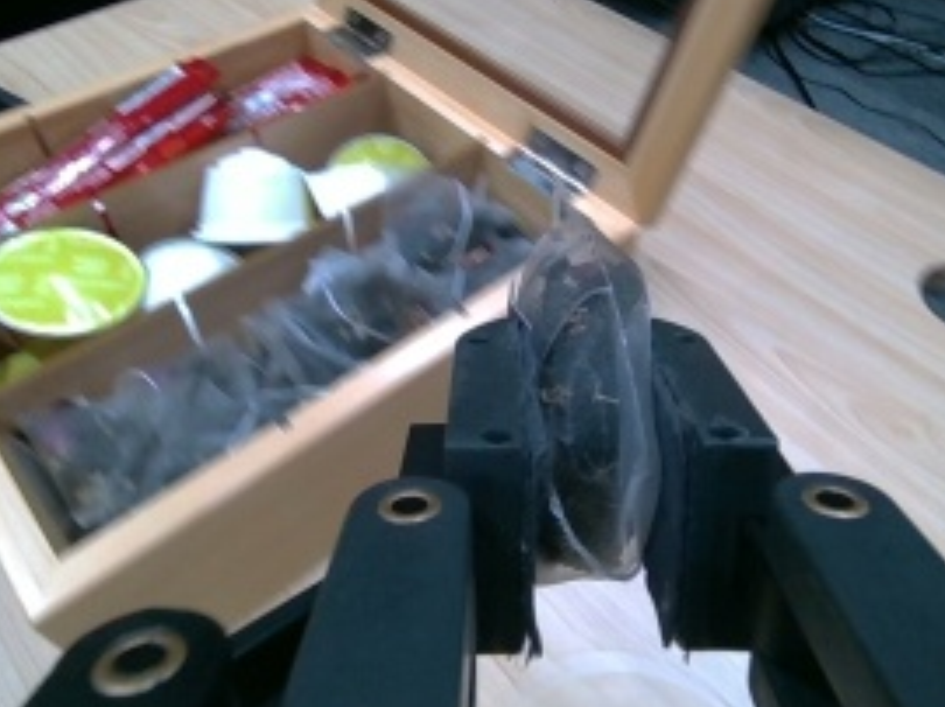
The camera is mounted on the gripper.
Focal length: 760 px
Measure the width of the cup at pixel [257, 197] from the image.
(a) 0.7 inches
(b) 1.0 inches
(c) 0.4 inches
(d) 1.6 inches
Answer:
d
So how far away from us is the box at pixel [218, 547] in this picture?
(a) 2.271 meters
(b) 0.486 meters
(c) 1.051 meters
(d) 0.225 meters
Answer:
d
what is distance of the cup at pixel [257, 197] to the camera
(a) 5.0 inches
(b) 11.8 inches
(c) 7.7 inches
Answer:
b
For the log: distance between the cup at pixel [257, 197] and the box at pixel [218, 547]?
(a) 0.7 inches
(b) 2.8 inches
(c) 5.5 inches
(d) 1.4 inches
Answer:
c
